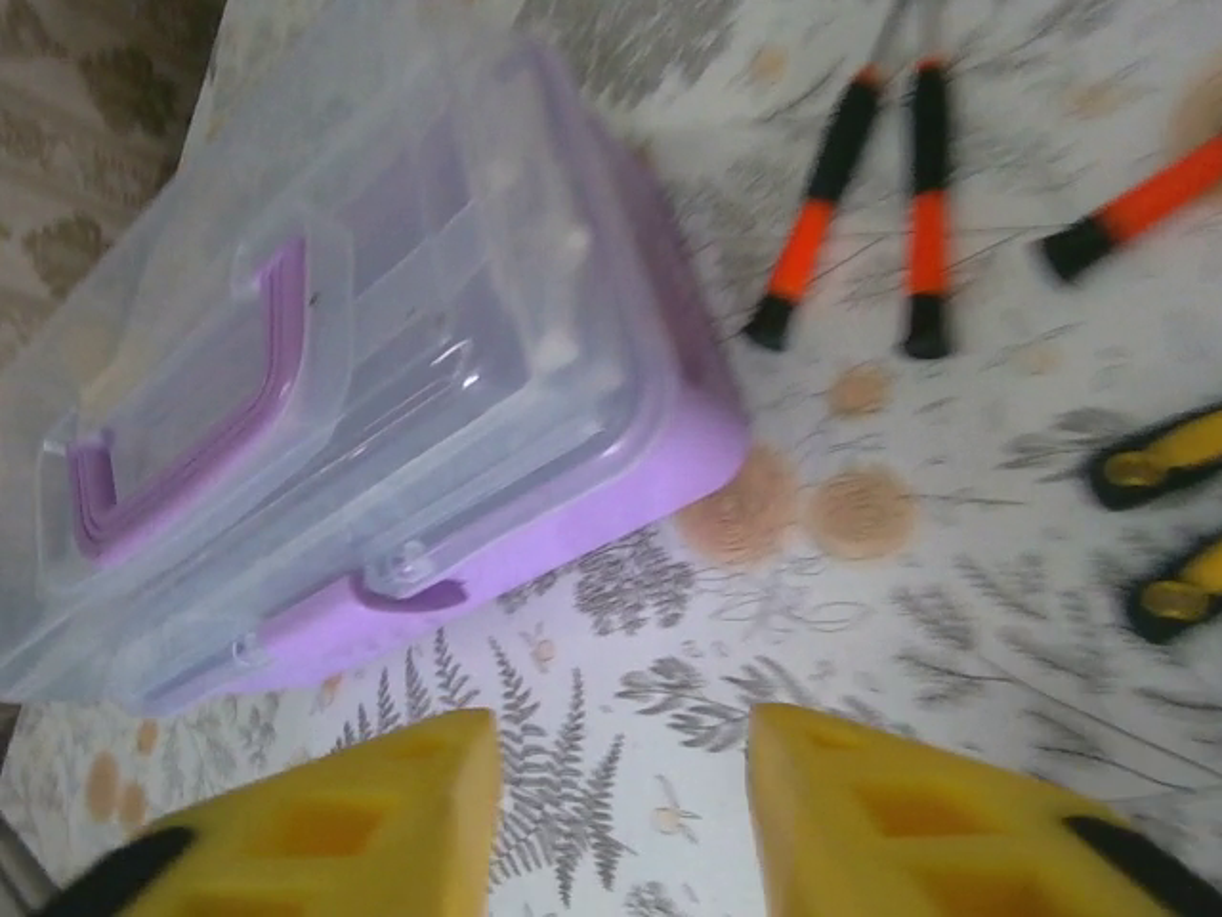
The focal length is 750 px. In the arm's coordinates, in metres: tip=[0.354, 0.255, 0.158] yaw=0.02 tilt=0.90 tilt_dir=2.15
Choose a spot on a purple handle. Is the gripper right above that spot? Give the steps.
Purple handle: pixel (107, 524)
Where the gripper would land: (907, 703)
Error right in the picture ≈ -0.197 m
Error up in the picture ≈ 0.056 m
Picture right, in the arm's axes = (cos(yaw), sin(yaw)) = (cos(0.02), sin(0.02)) = (1.000, 0.020)
Picture up, in the arm's axes = (-sin(yaw), cos(yaw)) = (-0.020, 1.000)
Move = error right · picture right + error up · picture up = -0.197 · (1.000, 0.020) + 0.056 · (-0.020, 1.000) = (-0.198, 0.052) m
New position = tip + move = (0.354, 0.255) + (-0.198, 0.052) = (0.156, 0.307) m
Length of the move = √((-0.198)² + 0.052²) = 0.205 m
Lined up (within 0.02 m)? 0.205 ≥ 0.02, so no
